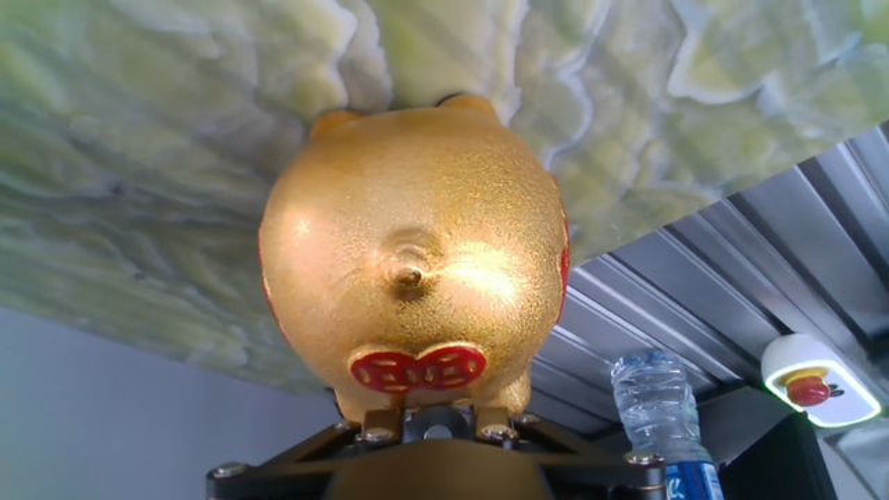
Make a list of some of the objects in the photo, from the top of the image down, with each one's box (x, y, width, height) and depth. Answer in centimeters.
- clear plastic water bottle: [611, 351, 113, 149], 48.8 cm
- red emergency stop button: [786, 376, 45, 31], 48.0 cm

